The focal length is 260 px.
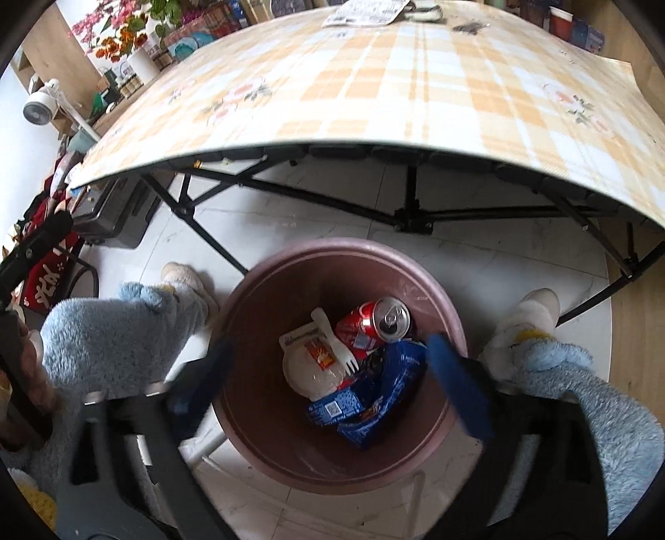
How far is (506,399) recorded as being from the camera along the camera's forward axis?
2.42 inches

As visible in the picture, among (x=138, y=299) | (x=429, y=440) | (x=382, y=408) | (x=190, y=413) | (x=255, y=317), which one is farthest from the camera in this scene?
(x=138, y=299)

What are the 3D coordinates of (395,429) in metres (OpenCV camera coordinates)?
(0.074, 0.193, 0.252)

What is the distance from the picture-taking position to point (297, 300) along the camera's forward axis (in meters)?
0.343

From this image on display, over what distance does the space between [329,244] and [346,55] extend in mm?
192

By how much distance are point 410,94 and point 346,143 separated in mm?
57

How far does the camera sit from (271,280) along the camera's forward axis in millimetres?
288

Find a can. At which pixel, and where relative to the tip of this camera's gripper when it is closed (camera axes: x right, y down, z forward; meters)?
(366, 326), offset (0.038, 0.034, 0.163)

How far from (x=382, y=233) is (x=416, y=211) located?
36.4 cm

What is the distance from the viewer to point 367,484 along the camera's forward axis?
0.161 metres

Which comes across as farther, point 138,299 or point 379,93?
point 138,299

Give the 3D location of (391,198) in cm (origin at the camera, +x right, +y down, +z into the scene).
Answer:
(16.6, -19.3, 69.6)

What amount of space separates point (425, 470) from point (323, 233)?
66.2 cm

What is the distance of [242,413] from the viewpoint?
23.7cm

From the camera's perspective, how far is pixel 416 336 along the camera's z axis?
0.982 ft

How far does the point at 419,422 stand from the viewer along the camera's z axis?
22.1cm

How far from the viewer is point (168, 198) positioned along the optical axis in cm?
37.6

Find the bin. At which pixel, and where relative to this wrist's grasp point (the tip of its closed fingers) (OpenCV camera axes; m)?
(265, 299), offset (-0.083, 0.004, 0.173)

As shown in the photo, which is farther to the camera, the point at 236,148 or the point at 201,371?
the point at 236,148
